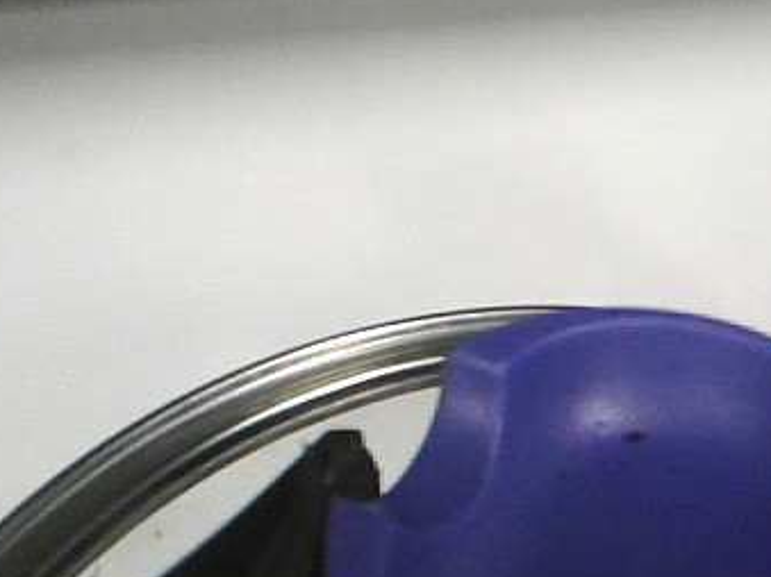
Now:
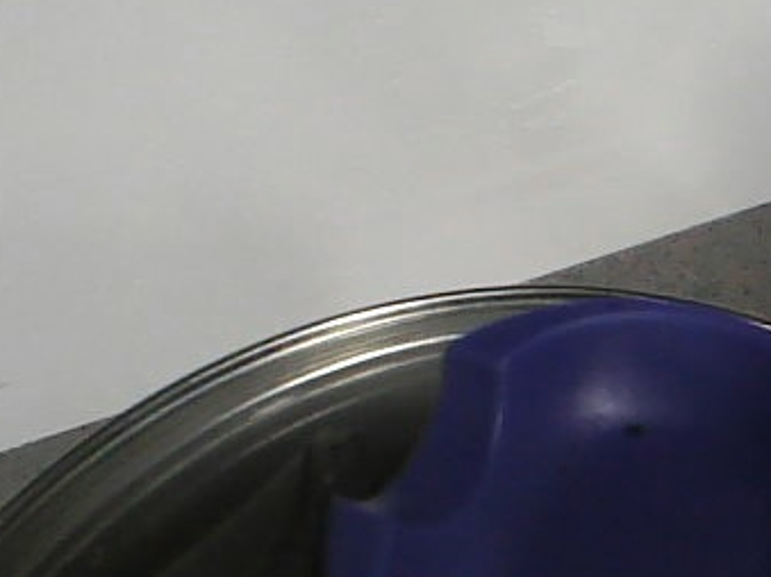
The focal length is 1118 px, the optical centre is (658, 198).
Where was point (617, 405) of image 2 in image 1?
moved
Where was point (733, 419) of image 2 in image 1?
moved
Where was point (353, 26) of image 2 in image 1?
hidden
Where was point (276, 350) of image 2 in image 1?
moved
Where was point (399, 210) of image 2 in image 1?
hidden
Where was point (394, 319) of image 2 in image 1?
moved
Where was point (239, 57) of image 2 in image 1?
hidden
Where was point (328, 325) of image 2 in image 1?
moved
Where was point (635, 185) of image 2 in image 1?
out of view
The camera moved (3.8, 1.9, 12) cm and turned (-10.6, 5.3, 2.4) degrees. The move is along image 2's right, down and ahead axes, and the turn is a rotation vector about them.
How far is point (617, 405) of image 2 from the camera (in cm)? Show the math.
In image 1: it moved, so can't triangulate
Estimated depth ≈ 11.8 cm
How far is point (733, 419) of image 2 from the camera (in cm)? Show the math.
In image 1: it moved, so can't triangulate
Estimated depth ≈ 11.8 cm
